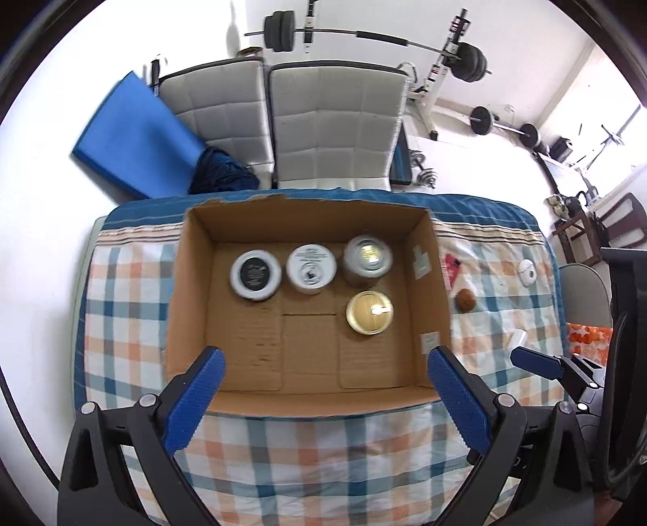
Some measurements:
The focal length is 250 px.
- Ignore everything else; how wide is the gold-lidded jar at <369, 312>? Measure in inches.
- 2.6 inches
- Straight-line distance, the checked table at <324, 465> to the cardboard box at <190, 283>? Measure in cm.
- 31.3 centimeters
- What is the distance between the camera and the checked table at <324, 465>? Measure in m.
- 0.277 meters
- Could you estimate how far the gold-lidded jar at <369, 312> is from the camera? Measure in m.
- 0.329 meters
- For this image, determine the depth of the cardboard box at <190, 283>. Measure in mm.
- 284 millimeters
